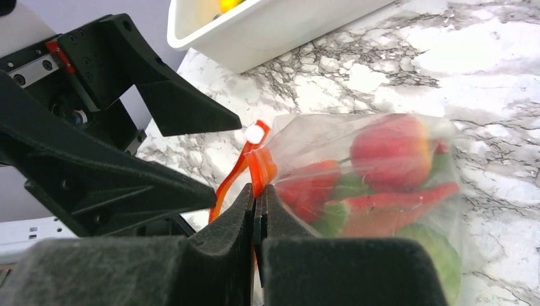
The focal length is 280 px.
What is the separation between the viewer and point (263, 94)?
1.646 feet

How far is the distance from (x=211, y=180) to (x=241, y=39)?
0.827 feet

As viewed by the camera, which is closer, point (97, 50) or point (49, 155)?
point (49, 155)

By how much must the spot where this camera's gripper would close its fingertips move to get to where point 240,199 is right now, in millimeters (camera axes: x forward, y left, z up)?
(-33, 7, 0)

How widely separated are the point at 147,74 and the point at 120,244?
0.205m

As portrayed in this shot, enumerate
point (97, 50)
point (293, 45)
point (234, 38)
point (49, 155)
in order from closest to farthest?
point (49, 155) → point (97, 50) → point (234, 38) → point (293, 45)

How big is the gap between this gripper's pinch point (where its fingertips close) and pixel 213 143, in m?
0.408

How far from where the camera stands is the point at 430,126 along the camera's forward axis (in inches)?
13.27

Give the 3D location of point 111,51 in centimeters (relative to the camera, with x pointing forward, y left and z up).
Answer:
(20.0, 11.8, 7.6)

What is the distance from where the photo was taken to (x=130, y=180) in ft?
0.503

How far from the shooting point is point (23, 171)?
131mm

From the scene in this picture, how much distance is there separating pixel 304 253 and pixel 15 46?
0.200 meters

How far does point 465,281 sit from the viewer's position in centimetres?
28.6

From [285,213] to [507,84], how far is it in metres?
0.352

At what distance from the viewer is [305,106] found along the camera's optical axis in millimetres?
448

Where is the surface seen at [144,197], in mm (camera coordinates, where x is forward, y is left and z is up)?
(162, 75, -25)

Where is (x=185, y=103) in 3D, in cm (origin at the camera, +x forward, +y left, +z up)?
(22.0, 6.9, 4.1)

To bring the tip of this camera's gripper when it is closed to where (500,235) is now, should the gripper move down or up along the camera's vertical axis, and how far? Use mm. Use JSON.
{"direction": "down", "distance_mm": 65}

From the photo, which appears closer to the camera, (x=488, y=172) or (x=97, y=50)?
(x=97, y=50)

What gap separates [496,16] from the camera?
1.096ft

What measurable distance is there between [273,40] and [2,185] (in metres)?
0.621

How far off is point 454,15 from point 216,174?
0.436m

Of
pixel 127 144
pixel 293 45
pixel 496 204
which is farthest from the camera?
pixel 293 45

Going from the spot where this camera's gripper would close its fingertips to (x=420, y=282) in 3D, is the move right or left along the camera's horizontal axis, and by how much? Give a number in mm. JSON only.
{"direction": "right", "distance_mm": 24}

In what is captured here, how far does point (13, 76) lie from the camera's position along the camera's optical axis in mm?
143

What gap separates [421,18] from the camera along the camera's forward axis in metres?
0.383
